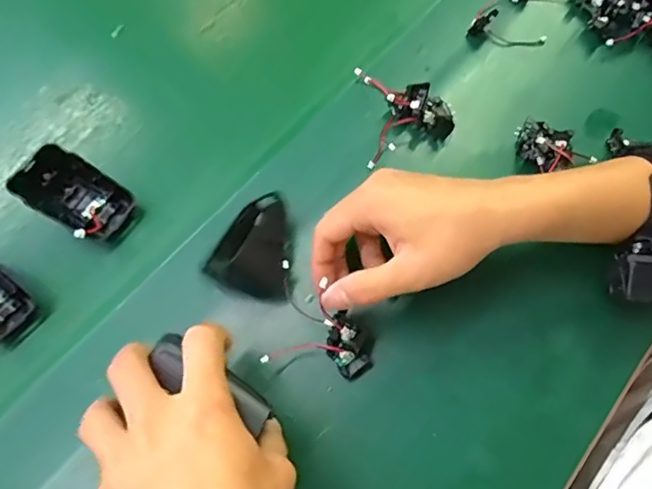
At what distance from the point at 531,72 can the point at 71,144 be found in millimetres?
369

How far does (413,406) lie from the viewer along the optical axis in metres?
0.349

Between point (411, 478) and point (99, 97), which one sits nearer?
point (411, 478)

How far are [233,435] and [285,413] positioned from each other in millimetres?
100

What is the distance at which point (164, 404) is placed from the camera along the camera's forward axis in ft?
0.876

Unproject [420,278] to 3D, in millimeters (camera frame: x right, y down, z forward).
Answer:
(57, 20, 303)

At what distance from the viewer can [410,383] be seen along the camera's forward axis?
35.2 centimetres

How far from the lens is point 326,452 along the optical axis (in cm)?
35.0

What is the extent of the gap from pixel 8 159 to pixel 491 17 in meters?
0.394

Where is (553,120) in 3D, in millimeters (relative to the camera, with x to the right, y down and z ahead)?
(184, -101, 397)

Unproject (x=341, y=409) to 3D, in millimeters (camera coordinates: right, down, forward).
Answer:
(13, 109, 354)

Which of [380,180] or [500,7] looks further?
[500,7]

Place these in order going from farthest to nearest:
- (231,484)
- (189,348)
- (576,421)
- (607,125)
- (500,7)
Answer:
(500,7) → (607,125) → (576,421) → (189,348) → (231,484)

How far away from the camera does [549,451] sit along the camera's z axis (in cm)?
32.8

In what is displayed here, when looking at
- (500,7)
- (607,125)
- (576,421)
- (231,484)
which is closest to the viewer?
(231,484)

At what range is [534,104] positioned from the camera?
1.323 feet

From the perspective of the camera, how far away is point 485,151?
396 millimetres

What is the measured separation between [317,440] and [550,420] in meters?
0.155

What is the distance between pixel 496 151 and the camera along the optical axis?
15.52 inches

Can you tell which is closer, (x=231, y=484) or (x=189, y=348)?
(x=231, y=484)

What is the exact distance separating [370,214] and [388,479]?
0.174m

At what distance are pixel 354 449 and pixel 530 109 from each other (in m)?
0.289

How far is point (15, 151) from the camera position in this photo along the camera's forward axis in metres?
0.445
